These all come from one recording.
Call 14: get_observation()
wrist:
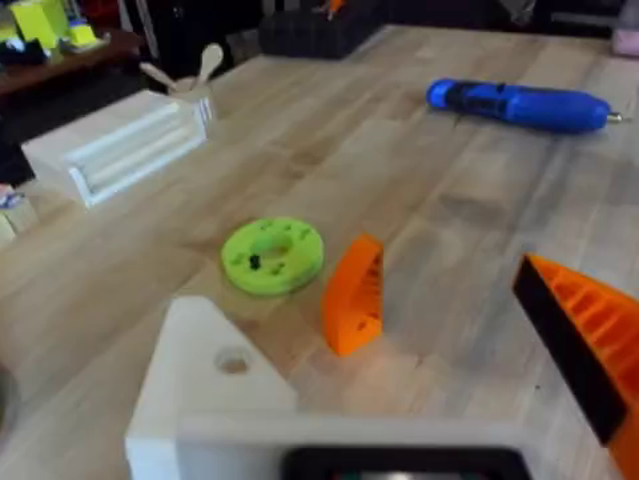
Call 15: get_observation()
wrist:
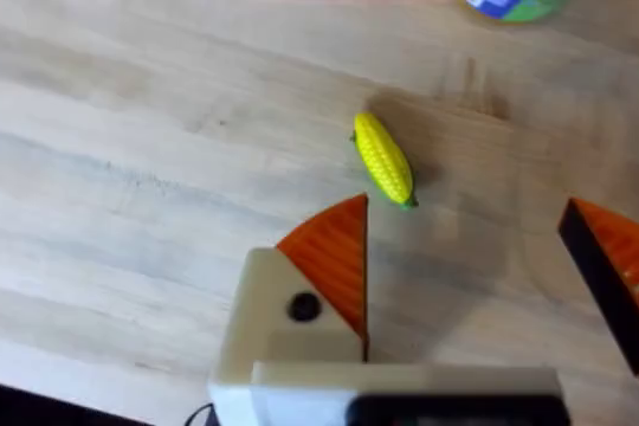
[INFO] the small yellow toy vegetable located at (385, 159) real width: 3.6cm
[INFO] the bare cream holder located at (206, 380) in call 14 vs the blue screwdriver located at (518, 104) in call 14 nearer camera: the bare cream holder
